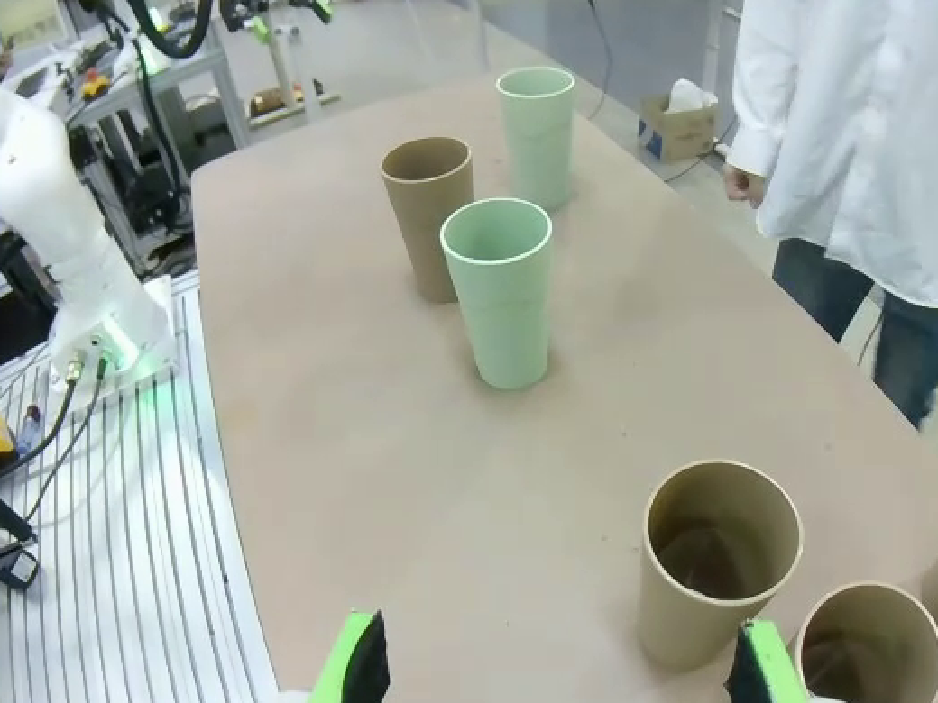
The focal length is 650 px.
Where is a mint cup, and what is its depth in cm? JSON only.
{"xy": [495, 240], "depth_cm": 54.6}
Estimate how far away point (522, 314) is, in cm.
52.3
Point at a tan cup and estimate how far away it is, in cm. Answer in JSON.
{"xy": [423, 204], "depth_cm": 56.6}
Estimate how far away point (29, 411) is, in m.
0.811
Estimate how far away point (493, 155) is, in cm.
86.4
